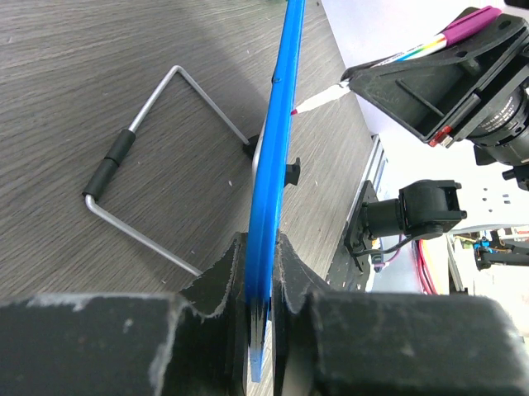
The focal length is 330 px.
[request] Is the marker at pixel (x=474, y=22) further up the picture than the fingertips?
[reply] Yes.
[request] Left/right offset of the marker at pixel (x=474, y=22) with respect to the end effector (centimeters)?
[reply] 16.2 centimeters to the right or so.
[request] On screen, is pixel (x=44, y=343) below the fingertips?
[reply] Yes.
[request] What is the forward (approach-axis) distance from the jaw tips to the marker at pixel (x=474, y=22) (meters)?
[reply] The marker at pixel (x=474, y=22): 0.174 meters.
